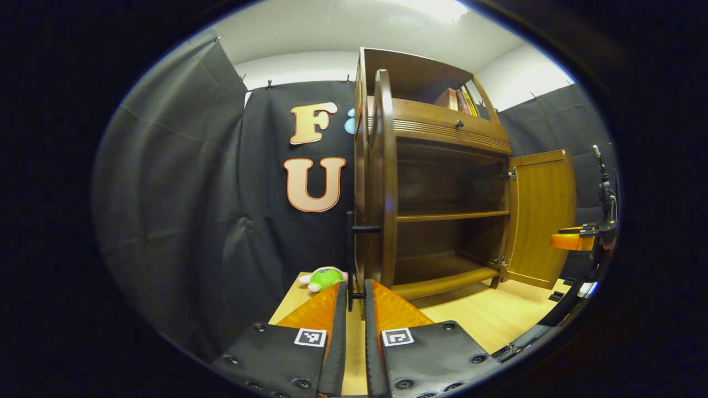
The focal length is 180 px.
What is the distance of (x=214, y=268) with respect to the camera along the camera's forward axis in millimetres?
571

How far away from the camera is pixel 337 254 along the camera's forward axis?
0.983 m

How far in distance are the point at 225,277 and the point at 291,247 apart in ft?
1.444

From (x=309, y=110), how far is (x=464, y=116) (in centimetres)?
84.7

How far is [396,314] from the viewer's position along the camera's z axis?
82mm

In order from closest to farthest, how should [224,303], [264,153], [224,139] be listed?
[224,303] → [224,139] → [264,153]

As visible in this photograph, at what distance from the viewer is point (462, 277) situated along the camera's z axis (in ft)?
1.760

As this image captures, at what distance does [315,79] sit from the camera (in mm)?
987

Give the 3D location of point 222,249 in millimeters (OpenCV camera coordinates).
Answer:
(-623, 254, 646)

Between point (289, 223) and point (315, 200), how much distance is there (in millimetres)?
225

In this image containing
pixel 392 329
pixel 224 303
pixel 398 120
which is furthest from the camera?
pixel 224 303

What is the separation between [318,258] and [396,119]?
89.9cm

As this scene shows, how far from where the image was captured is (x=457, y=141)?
0.445 meters

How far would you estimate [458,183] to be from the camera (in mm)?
824

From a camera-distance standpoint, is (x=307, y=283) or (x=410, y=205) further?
(x=410, y=205)

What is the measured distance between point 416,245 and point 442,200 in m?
0.295

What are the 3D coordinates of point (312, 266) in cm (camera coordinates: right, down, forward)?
(-24.1, 43.7, 97.9)

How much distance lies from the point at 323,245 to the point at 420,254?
0.537 metres

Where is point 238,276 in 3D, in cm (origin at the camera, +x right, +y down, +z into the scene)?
(-58.9, 43.4, 69.8)

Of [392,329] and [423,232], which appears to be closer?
[392,329]

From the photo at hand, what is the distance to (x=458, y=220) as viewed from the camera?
33.21 inches

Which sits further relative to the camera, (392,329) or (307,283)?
(307,283)

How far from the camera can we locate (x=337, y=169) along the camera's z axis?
0.909 meters
